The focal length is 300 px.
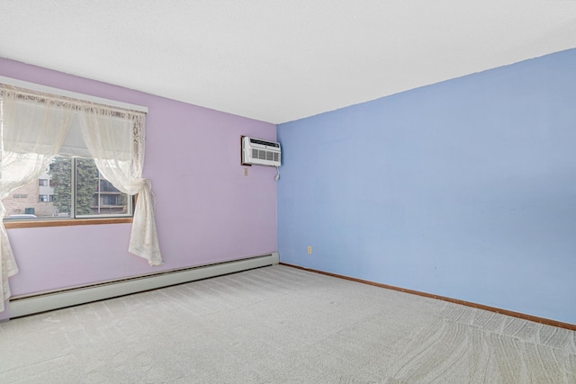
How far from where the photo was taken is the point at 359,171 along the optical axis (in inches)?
167

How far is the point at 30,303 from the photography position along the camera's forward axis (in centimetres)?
294

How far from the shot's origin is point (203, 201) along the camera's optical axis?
14.5 ft

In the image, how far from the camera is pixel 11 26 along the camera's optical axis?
233 cm

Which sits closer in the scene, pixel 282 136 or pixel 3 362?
pixel 3 362

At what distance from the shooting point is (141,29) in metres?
2.36

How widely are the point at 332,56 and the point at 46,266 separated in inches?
143

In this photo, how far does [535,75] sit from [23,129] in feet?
16.5

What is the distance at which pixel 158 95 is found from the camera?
3.95 m

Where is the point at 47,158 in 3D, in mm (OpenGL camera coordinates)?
(-2474, 342, -3049)

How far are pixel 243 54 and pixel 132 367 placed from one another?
8.92ft

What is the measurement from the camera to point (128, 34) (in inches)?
96.0

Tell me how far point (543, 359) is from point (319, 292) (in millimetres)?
2131

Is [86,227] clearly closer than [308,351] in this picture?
No

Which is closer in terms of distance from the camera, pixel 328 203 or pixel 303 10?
pixel 303 10

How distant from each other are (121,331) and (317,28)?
3.08 metres

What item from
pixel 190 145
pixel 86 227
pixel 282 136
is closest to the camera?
pixel 86 227

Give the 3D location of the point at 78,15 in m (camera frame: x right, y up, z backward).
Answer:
(-1.55, 1.30, -2.19)

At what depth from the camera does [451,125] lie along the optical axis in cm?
338

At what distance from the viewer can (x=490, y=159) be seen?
3109mm

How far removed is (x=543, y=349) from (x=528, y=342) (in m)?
0.12

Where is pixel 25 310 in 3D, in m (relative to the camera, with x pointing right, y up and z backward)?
(-2.58, -1.17, -2.92)

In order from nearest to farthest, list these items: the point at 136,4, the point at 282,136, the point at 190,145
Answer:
the point at 136,4
the point at 190,145
the point at 282,136
